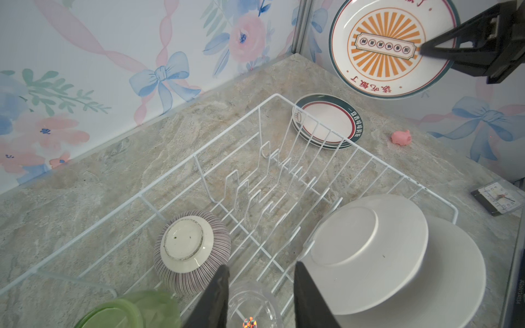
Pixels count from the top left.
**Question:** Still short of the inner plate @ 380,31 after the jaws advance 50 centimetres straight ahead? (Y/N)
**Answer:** N

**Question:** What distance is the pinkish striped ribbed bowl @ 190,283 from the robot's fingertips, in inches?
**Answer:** 7.5

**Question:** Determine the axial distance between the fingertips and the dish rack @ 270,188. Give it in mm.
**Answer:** 261

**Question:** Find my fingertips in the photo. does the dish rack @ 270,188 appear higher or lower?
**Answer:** higher

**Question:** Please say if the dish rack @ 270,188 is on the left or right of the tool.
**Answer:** right

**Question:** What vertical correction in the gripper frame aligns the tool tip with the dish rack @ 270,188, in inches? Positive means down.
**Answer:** 4.6

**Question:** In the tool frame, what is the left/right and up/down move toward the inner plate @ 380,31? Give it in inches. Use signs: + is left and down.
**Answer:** (-7.8, -5.5)

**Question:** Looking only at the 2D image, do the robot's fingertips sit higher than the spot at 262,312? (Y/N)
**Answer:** Y

